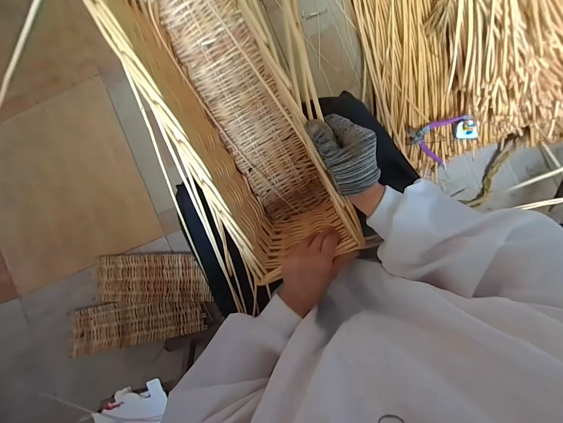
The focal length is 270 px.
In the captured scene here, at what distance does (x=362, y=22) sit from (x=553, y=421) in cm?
97.8

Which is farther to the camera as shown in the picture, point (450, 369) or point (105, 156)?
point (105, 156)

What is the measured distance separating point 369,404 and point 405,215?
0.194 meters

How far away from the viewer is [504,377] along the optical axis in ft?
0.618

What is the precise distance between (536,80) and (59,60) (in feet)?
4.858

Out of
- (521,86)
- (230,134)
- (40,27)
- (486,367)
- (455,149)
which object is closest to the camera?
(486,367)

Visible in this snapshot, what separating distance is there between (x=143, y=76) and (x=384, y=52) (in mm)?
748

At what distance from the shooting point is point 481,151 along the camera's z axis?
816 millimetres

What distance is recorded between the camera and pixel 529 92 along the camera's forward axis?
631 mm

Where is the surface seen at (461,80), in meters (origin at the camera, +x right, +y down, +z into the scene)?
(0.492, -0.356, 0.732)

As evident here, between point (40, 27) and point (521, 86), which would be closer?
point (521, 86)

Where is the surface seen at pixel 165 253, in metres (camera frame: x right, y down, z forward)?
(-0.398, 0.144, 0.917)

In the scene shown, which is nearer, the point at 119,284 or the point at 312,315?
the point at 312,315

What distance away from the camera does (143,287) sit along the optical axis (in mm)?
911

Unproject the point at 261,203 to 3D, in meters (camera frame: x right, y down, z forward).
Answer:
(-0.043, -0.018, 0.579)

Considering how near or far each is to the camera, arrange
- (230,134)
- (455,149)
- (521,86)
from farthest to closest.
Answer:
1. (455,149)
2. (521,86)
3. (230,134)

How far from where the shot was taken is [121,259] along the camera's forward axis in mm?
950

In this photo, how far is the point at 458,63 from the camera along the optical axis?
72.7cm

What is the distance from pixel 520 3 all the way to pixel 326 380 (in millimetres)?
890

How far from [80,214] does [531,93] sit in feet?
4.524

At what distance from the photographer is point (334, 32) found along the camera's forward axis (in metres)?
0.876

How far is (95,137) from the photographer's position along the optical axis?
3.175ft

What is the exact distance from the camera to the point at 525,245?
0.280 metres
